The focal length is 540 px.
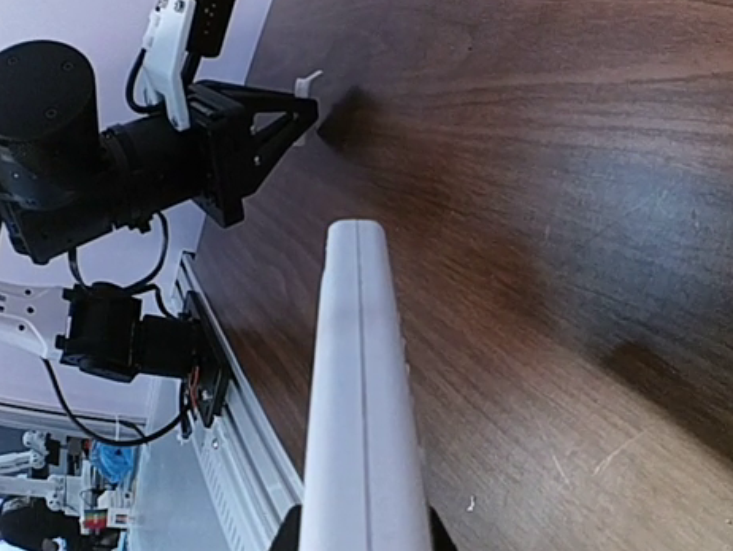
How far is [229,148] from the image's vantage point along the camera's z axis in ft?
0.92

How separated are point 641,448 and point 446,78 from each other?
7.81 inches

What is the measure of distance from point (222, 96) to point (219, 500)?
0.34 metres

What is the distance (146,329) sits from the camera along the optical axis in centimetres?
50.6

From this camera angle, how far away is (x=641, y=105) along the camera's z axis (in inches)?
6.35

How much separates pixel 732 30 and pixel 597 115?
60 mm

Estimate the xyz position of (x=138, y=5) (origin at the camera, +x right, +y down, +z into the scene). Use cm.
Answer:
(-28.2, -33.1, 56.7)

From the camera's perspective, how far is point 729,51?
0.13 meters

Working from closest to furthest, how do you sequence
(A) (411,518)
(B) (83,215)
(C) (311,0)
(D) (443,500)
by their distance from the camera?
1. (A) (411,518)
2. (D) (443,500)
3. (B) (83,215)
4. (C) (311,0)

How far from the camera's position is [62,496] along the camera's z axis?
3.879 feet

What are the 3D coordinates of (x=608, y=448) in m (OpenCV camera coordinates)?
(0.077, 0.055, 0.154)

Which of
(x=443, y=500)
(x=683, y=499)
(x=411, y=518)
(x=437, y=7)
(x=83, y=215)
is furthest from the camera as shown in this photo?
(x=437, y=7)

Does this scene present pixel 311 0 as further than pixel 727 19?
Yes

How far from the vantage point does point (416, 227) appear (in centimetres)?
26.5

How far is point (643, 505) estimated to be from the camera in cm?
13.8

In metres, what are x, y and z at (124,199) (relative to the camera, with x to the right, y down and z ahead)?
(-0.131, -0.040, 0.270)

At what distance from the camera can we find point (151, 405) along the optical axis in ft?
2.44

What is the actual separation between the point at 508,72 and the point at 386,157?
0.317ft

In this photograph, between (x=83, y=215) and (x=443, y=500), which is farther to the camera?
(x=83, y=215)

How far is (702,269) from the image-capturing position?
0.14 metres

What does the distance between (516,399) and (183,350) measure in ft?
1.34
